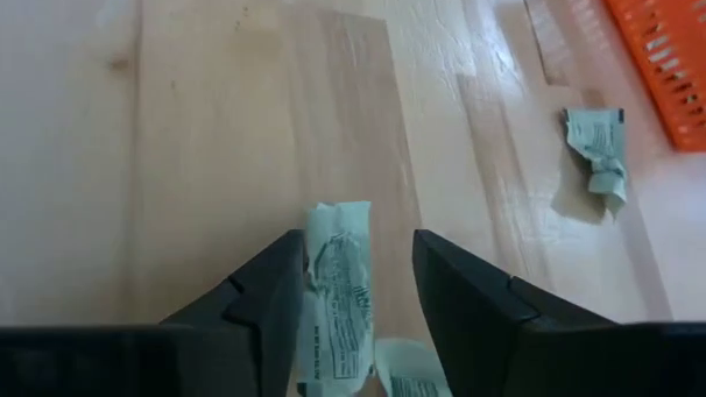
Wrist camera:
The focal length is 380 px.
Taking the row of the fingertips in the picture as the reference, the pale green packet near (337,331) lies below it.
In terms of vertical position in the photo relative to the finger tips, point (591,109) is further up.
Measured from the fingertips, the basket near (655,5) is 21.8 cm away.
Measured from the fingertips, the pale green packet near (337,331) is 2.4 cm away.
